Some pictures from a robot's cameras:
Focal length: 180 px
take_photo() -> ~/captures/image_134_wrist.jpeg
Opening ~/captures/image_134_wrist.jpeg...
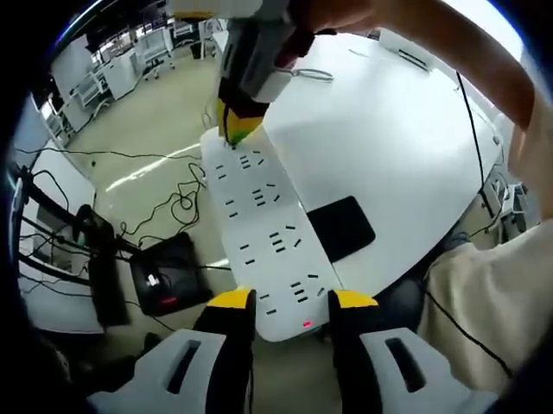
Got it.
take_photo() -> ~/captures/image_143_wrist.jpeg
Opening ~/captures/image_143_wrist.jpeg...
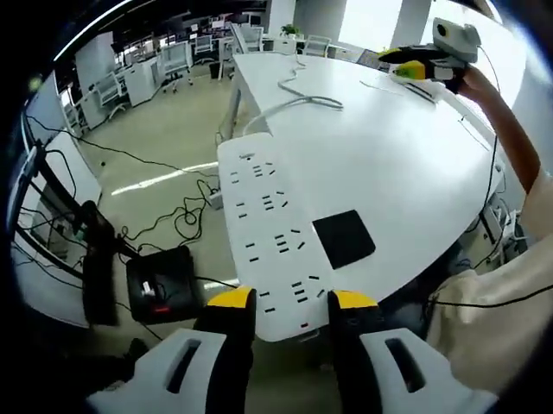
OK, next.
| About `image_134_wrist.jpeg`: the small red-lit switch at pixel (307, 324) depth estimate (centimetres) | 11.4 |
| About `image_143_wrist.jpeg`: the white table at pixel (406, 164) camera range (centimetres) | 25.5 |
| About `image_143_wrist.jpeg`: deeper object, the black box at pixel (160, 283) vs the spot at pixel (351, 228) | black box at pixel (160, 283) |
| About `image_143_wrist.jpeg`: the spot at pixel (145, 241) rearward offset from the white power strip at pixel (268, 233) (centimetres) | 68.5 |
